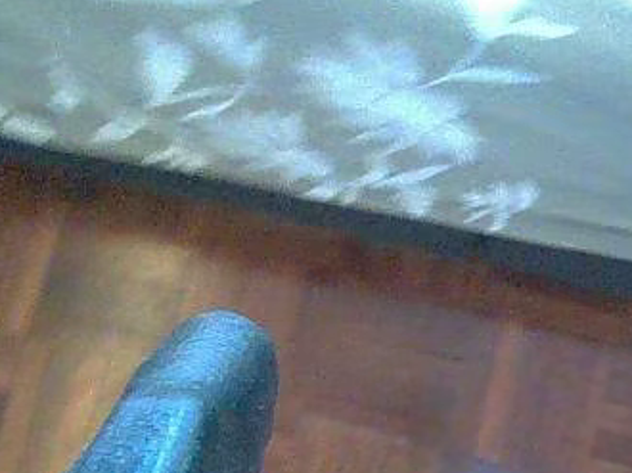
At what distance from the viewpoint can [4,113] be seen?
0.495m

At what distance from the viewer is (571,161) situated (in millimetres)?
354

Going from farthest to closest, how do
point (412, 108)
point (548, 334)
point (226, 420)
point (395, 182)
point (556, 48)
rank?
point (548, 334) > point (395, 182) > point (412, 108) > point (556, 48) > point (226, 420)

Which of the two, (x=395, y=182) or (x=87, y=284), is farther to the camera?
(x=87, y=284)

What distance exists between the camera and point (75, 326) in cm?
70.6

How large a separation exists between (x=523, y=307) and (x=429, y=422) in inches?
5.05

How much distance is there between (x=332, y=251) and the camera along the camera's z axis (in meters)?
0.681

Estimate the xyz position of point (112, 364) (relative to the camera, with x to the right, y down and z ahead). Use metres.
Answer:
(-0.178, 0.114, 0.694)

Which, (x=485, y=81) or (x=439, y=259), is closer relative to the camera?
(x=485, y=81)

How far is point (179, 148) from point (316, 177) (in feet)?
0.273

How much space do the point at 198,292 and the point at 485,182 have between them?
0.358 m

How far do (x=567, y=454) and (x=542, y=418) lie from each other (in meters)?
0.037

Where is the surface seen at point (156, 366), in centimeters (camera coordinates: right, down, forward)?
(-1.7, 1.4, 8.4)

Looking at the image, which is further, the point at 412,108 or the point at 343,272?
the point at 343,272

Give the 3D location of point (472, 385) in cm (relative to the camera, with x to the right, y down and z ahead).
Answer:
(13.3, 12.8, 64.1)

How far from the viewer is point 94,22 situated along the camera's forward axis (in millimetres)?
368

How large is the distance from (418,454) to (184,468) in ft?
1.976

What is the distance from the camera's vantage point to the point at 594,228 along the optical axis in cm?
40.8

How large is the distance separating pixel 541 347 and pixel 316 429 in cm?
20.6

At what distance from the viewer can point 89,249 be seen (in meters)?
0.718

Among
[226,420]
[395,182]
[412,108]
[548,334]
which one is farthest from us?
[548,334]

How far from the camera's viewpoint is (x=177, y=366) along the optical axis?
83 mm

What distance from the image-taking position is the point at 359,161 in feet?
1.389
